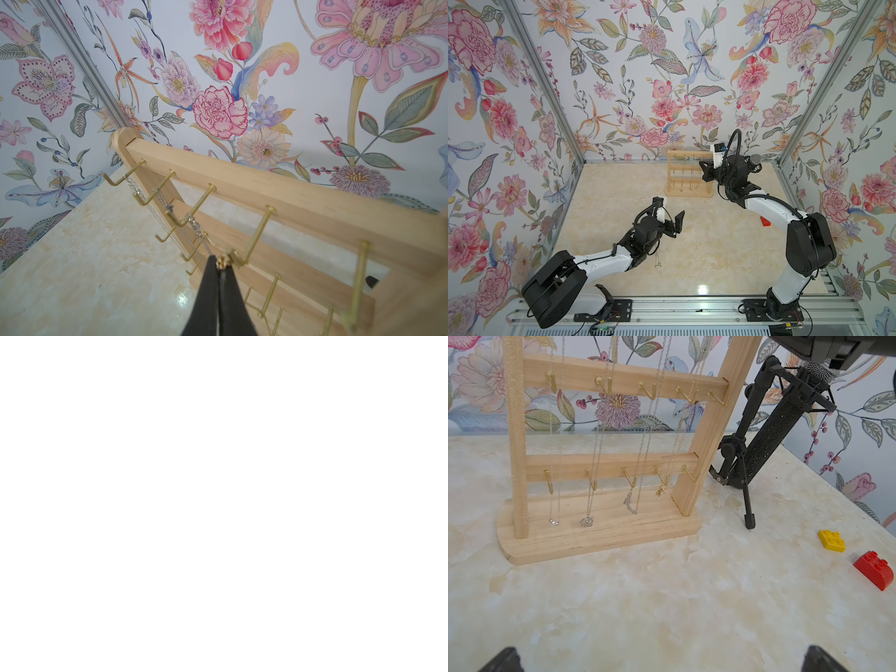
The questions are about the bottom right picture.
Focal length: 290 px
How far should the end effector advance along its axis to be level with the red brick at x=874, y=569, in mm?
approx. 267 mm
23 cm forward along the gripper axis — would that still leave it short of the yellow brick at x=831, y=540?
yes
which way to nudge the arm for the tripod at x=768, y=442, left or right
right
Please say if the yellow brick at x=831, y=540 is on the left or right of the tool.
right
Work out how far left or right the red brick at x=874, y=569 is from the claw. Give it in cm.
30.5 cm to the right
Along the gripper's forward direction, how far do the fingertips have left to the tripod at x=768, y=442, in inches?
approx. 15.2 in
